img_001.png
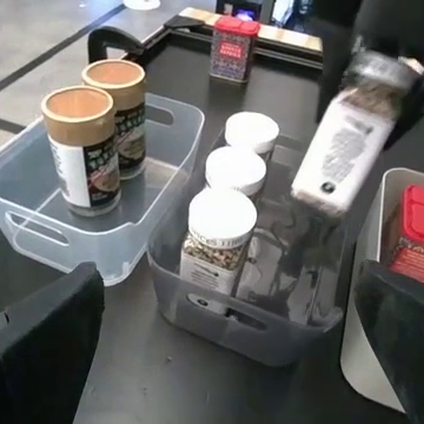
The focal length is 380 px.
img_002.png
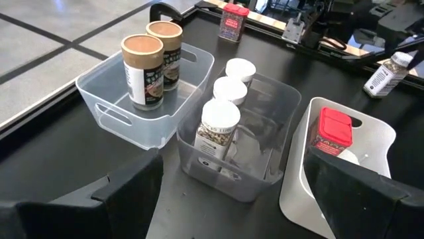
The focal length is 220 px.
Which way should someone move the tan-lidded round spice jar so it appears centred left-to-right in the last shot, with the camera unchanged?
right
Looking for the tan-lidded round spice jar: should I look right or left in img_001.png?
left
